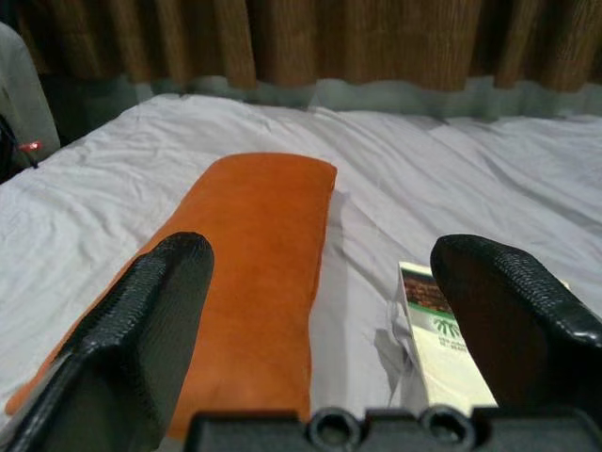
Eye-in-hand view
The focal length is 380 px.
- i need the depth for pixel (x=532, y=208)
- 63.1 cm
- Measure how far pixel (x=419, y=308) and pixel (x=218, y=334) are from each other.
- 18.5 cm
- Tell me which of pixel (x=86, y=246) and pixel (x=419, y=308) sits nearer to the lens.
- pixel (x=419, y=308)
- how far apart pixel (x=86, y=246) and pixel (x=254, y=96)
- 67.3 cm
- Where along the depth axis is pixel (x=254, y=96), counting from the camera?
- 108.3 cm
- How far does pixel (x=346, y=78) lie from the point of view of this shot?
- 100.6 cm
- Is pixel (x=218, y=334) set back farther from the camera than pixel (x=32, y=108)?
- no
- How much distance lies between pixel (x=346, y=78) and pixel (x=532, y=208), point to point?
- 57.9 cm
